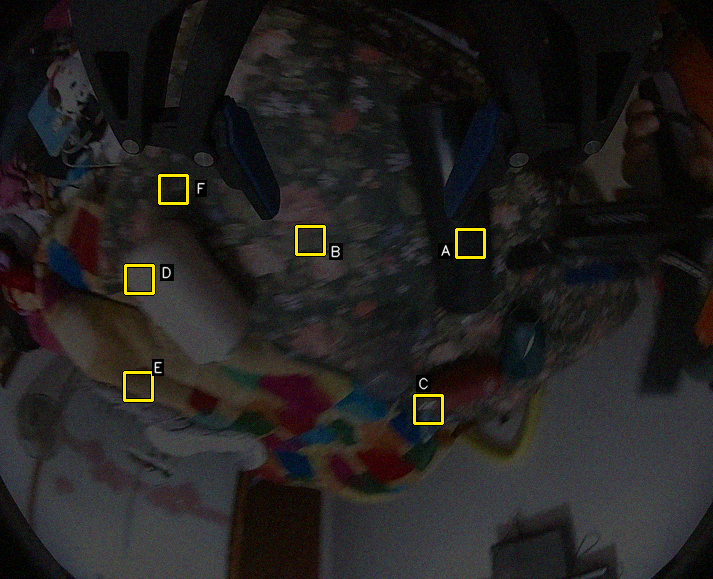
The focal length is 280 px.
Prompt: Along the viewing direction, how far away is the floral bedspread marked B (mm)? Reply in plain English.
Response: The distance from the camera to the floral bedspread marked B is 254 millimetres.

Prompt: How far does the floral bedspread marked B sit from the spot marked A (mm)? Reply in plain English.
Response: As the crow flies, the spot marked A to the floral bedspread marked B is 143 millimetres.

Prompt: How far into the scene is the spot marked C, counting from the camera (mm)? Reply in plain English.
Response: The photo places the spot marked C at a depth of 362 millimetres.

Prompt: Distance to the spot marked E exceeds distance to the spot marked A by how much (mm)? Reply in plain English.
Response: Along the depth axis, the spot marked E lies beyond the spot marked A by 226 millimetres.

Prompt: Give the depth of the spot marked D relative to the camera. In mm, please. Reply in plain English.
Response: Looking through the camera, the spot marked D is about 174 millimetres away.

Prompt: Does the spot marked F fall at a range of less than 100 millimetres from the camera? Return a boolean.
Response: false

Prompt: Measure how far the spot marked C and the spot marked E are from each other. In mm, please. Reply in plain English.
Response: The 3D distance between the spot marked C and the spot marked E comes to 597 millimetres.

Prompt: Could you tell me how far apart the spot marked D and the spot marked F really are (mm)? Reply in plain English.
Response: The spot marked D and the spot marked F are 96 millimetres apart.

